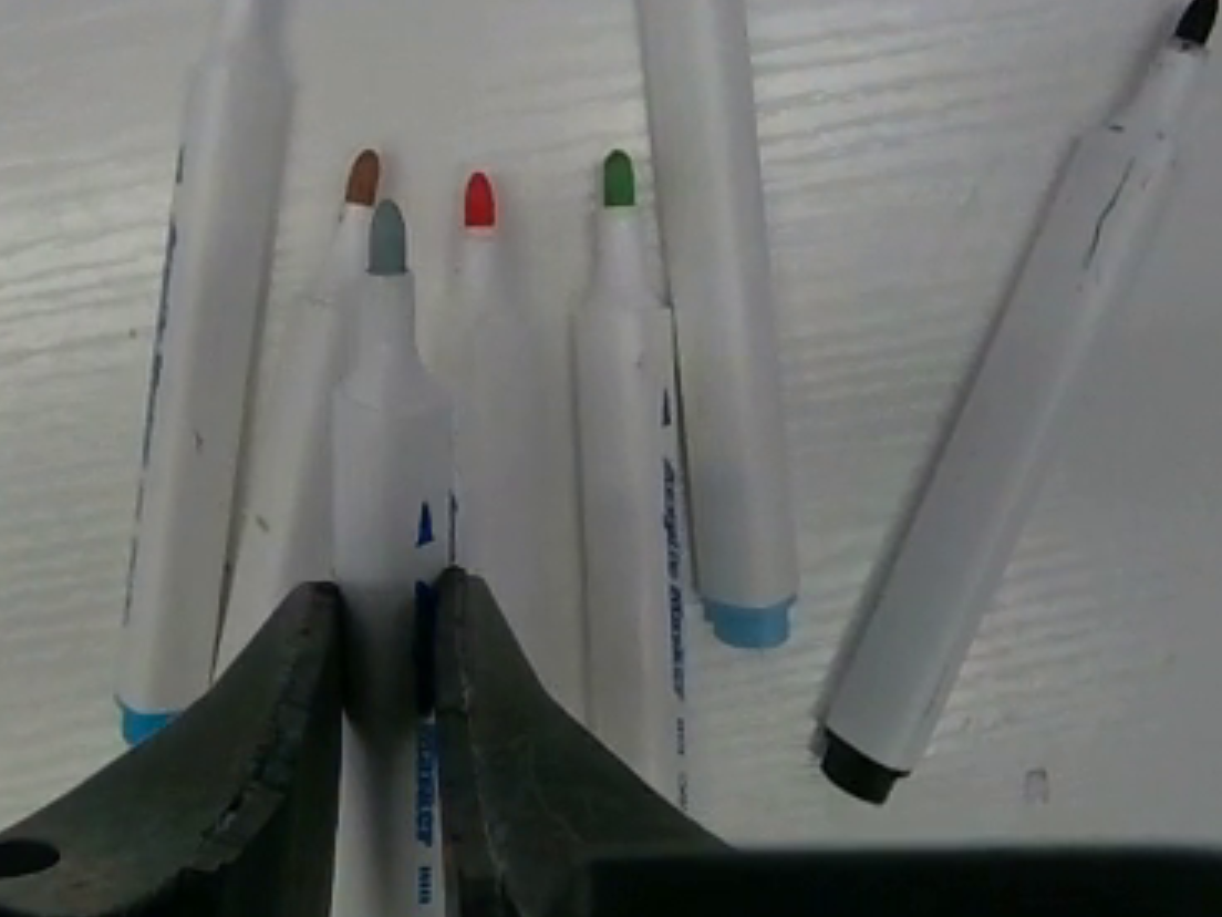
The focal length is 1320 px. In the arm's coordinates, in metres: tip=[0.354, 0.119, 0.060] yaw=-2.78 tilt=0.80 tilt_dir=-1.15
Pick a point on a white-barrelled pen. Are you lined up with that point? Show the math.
White-barrelled pen: at (891, 676)
Spot straight below the gripper: (391, 614)
Offset right in the image ≈ 0.065 m
Offset up in the image ≈ -0.015 m
Image right, in the arm's axes = (cos(yaw), sin(yaw)) = (cos(-2.78), sin(-2.78)) = (-0.935, -0.354)
Image up, in the arm's axes = (-sin(yaw), cos(yaw)) = (0.354, -0.935)
Move = offset right × image right + offset up × image up = 0.065 × (-0.935, -0.354) + (-0.015) × (0.354, -0.935) = (-0.066, -0.009) m
New position = tip + move = (0.354, 0.119) + (-0.066, -0.009) = (0.288, 0.110) m
Length of the move = √((-0.066)² + (-0.009)²) = 0.067 m
Lined up (within 0.02 m)? 0.067 ≥ 0.02, so no
